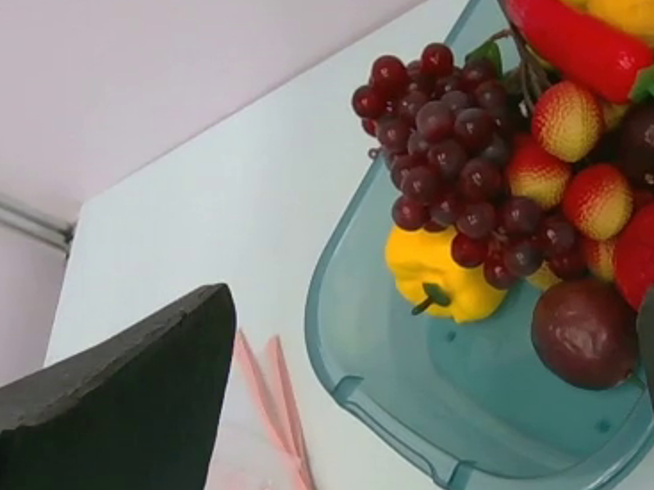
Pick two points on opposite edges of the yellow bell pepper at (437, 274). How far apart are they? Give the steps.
Physical size ≈ 8.1 cm
Edge pixels: (398, 227), (475, 320)
Apparent size = √((475 - 398)² + (320 - 227)²) = 121 px
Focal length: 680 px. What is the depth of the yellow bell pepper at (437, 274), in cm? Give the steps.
Depth = focal length × physical size / apparent size = 680 × 8.1 / 121 = 45.5 cm
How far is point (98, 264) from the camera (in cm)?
88.7
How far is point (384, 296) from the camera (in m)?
0.468
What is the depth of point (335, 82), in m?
0.736
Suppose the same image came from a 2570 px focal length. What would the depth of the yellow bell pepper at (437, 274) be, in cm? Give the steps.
Depth = focal length × physical size / apparent size = 2570 × 8.1 / 121 = 172.0 cm
